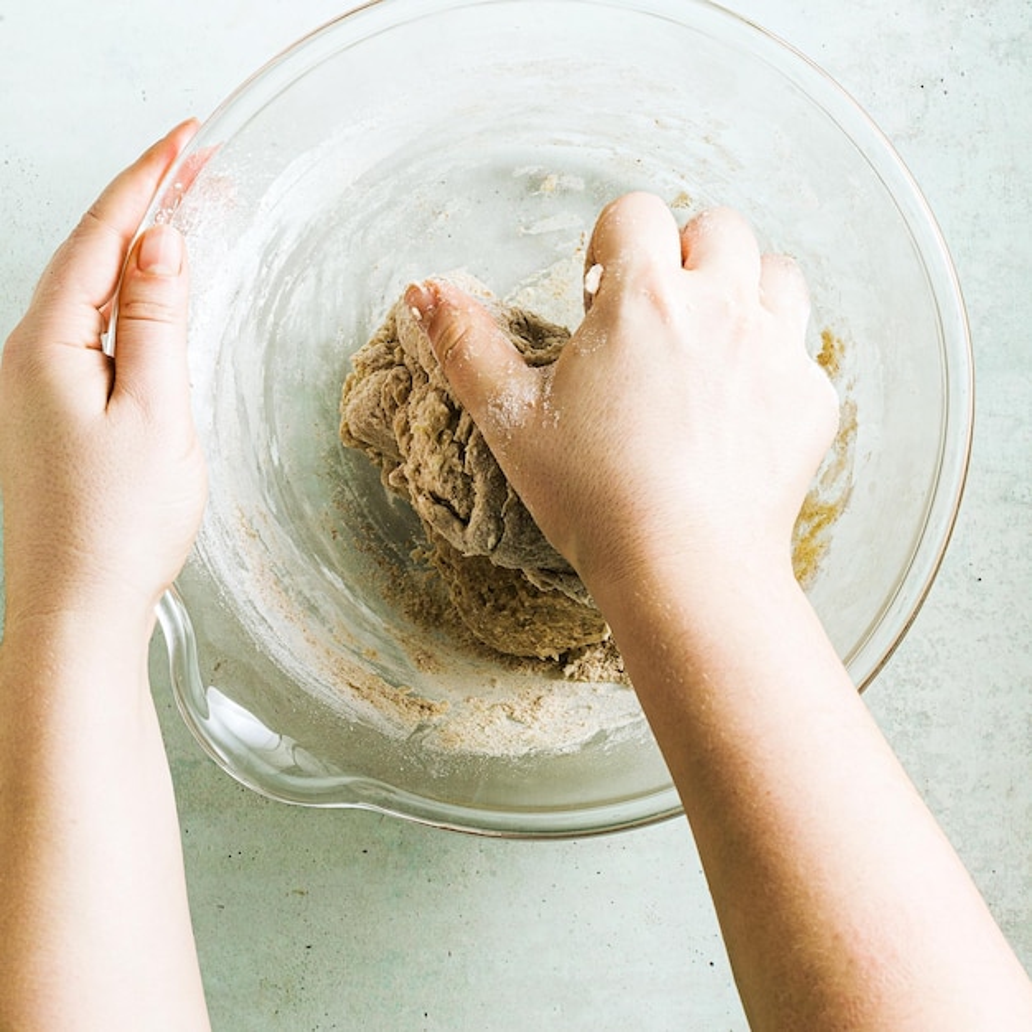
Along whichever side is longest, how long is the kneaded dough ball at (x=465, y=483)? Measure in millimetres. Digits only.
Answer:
125
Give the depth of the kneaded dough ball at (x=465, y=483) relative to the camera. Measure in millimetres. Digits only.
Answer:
491
